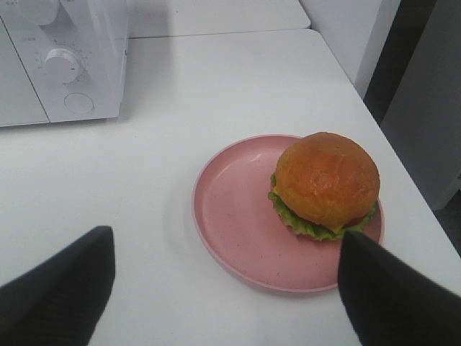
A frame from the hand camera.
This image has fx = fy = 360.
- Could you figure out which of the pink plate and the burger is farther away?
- the pink plate
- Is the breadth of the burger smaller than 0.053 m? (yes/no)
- no
